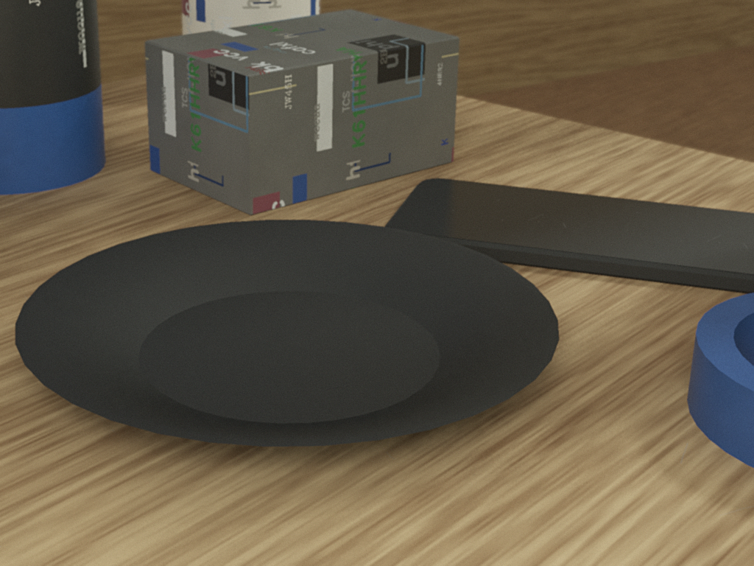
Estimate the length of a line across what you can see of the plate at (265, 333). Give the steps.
Physical size ~ 17.6 cm
Opposite edges: (15, 333), (558, 333)
Size in the image = 558 - 15 = 543 px
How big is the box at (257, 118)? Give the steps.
Physical size ~ 14.9 cm
Opposite edges: (149, 135), (456, 88)
Size in the image = sqrt((456 - 149)**2 + (135 - 88)**2) = 311 px
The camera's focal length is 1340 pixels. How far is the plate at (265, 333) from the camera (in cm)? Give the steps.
Depth = focal length * physical size / size in the image = 1340 * 17.6 / 543 = 43.4 cm
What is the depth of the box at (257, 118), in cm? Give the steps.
Depth = focal length * physical size / size in the image = 1340 * 14.9 / 311 = 64.2 cm
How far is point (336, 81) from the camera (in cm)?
59.6
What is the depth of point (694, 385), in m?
0.424
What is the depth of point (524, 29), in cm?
437.9
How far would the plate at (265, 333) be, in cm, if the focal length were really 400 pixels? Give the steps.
Depth = focal length * physical size / size in the image = 400 * 17.6 / 543 = 13.0 cm
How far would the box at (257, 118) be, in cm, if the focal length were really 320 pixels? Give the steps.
Depth = focal length * physical size / size in the image = 320 * 14.9 / 311 = 15.3 cm
